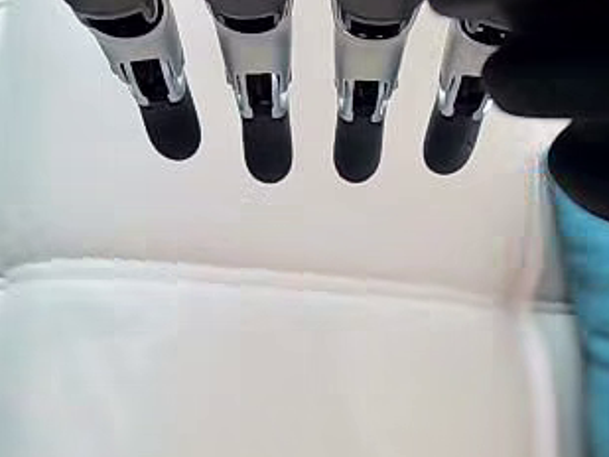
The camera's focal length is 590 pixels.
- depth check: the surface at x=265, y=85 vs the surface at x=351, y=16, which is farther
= surface at x=265, y=85
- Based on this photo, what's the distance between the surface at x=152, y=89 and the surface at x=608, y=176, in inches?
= 4.5
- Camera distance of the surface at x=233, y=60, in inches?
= 5.7
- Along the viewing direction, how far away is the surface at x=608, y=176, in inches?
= 2.2
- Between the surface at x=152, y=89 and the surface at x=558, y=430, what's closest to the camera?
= surface at x=152, y=89
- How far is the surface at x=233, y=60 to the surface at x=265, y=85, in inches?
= 0.4
